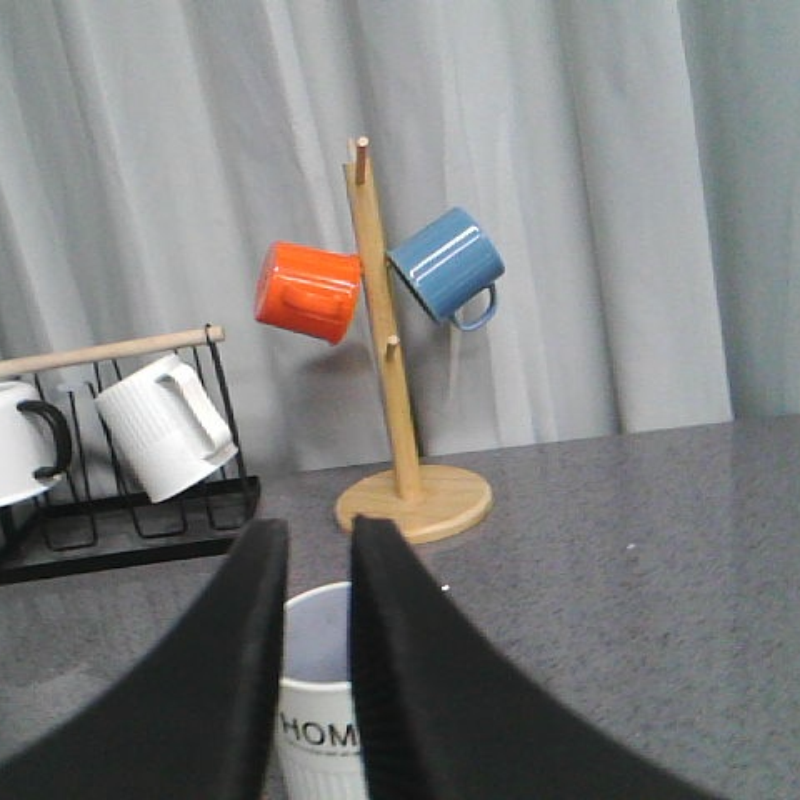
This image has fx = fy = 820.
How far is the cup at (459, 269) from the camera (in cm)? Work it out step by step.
Real span ≈ 7.1 cm
Edges: (418, 301), (493, 245)
Apparent span = √((493 − 418)² + (301 − 245)²) = 94 px
Depth = focal length × real span / apparent span = 820 × 7.1 / 94 = 61.9 cm
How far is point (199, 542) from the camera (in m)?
0.710
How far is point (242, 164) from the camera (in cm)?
77.4
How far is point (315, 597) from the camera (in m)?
0.405
